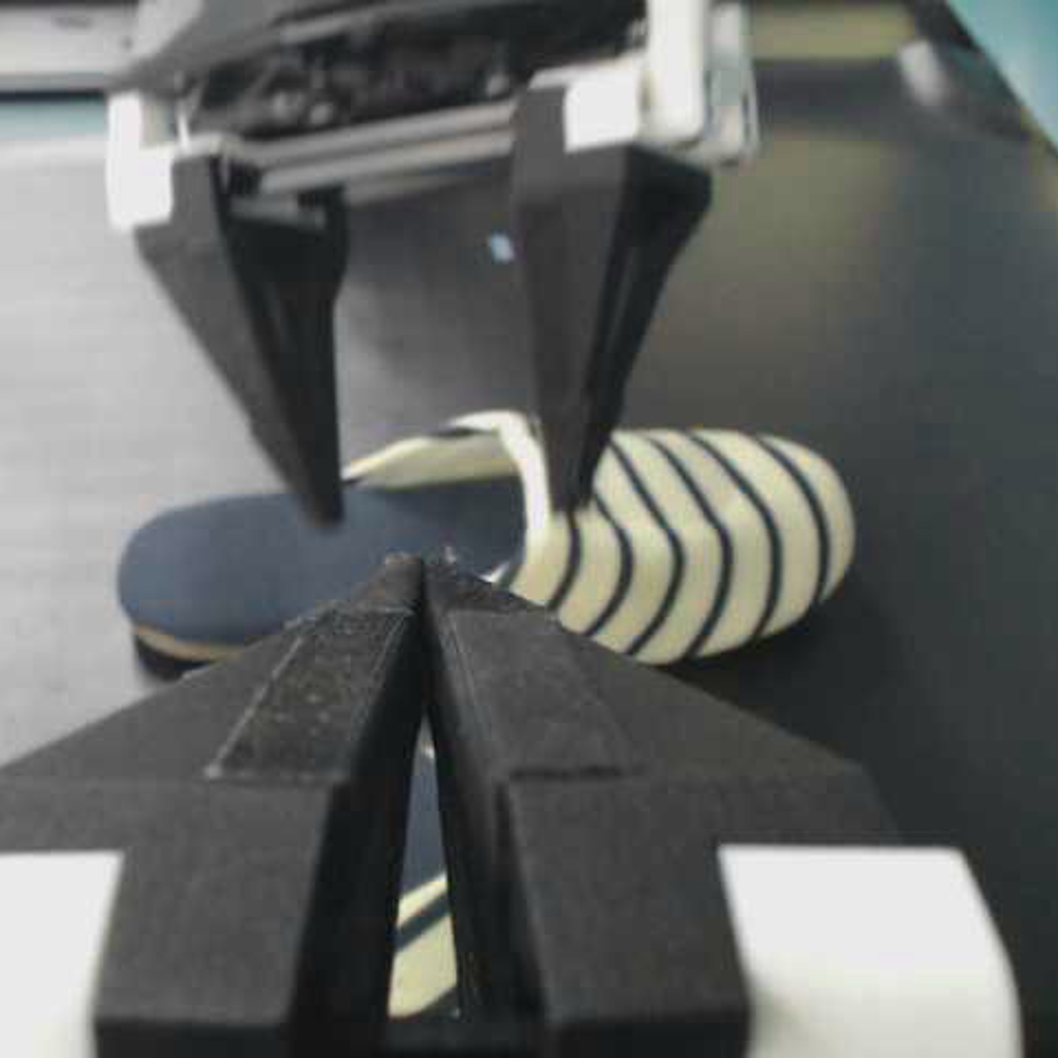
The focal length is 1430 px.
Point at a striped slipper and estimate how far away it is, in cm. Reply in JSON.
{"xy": [713, 534], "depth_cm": 47.6}
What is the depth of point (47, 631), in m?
0.502
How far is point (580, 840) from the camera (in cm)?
7.5
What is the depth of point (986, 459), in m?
0.567
